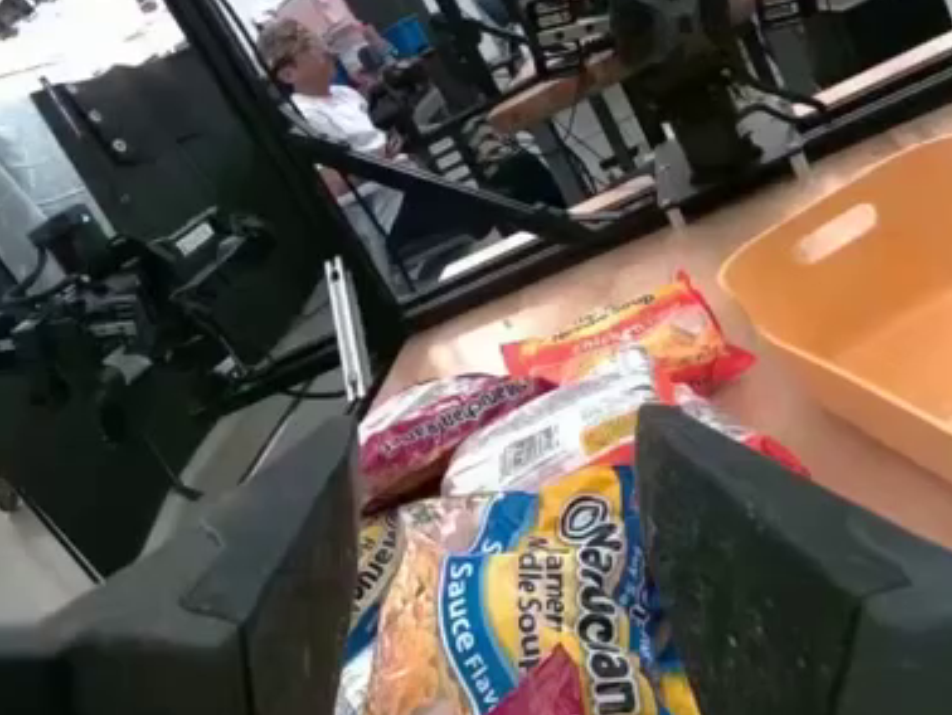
(1) teleop check: sideways distance from claw to the packet near <666, 318>?
Solution: Right: 14.1 centimeters
(2) If the hand keeps moving straight where it points, how far until the fingertips are level with the packet near <666, 318>?
Solution: 36.6 centimeters
